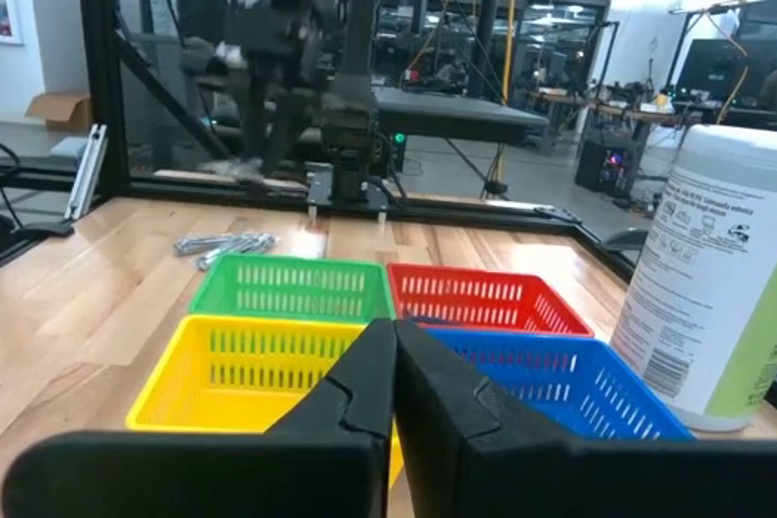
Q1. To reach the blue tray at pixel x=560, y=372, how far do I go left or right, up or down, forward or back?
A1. 143 millimeters to the right / 152 millimeters down / 209 millimeters forward.

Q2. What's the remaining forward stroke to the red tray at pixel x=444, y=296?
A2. About 320 millimeters.

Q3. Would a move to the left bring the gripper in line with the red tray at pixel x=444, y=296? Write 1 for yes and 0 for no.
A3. 0

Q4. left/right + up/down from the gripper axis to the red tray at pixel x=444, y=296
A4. 75 millimeters to the right / 142 millimeters down.

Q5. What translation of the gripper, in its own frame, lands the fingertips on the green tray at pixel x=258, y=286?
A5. 100 millimeters to the left / 128 millimeters down / 311 millimeters forward.

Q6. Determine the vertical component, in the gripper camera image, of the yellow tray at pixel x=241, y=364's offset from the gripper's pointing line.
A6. 138 millimeters down.

